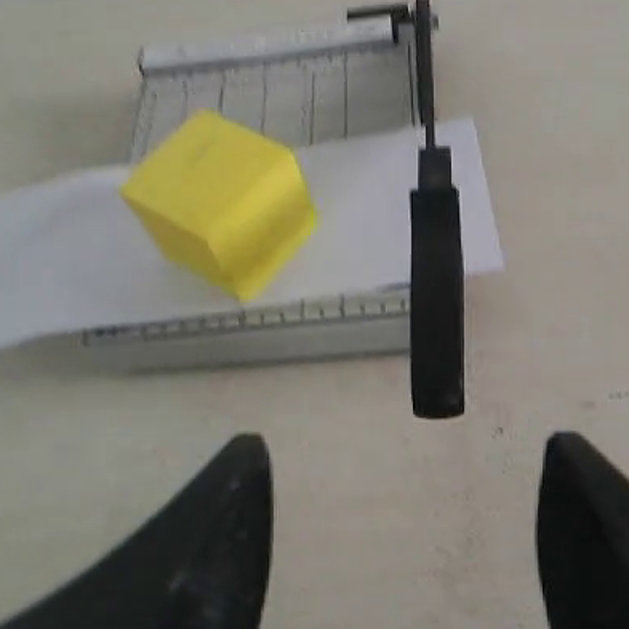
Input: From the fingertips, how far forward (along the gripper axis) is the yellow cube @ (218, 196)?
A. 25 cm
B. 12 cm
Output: A.
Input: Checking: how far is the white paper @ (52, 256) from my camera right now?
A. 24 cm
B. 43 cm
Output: B.
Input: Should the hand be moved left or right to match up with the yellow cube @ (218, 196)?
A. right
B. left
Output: B.
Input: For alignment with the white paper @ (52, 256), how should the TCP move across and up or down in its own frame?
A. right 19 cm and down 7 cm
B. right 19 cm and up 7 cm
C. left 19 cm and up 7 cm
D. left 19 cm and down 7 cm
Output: D.
